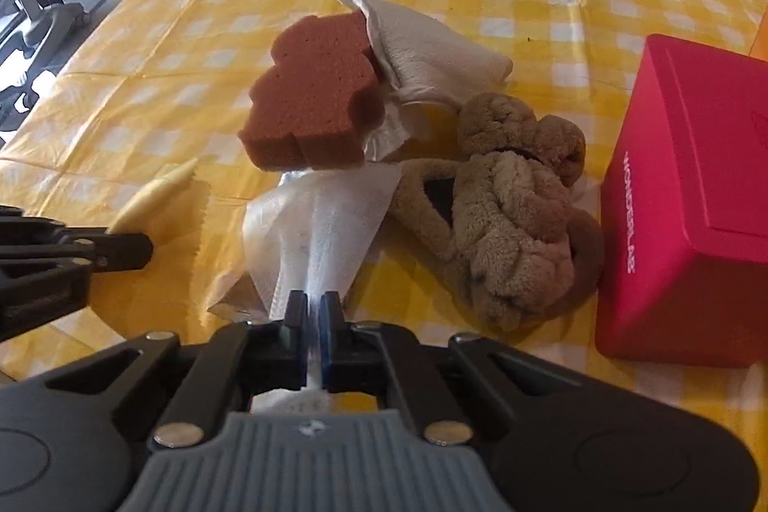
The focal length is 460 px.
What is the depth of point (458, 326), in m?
0.23
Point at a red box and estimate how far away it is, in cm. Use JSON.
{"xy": [708, 180], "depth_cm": 12.0}
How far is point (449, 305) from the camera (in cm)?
24.2
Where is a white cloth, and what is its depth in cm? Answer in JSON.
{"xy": [429, 64], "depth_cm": 25.7}
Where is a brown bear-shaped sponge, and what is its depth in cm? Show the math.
Location: (316, 102)
Edges: (251, 98), (378, 86)
Apparent size = √((378 − 251)² + (98 − 86)²) = 128 px
Real size ≈ 7.4 cm
Distance from the camera = focal length × real size ÷ apparent size = 460 × 7.4 ÷ 128 = 26.6 cm
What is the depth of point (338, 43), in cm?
27.3
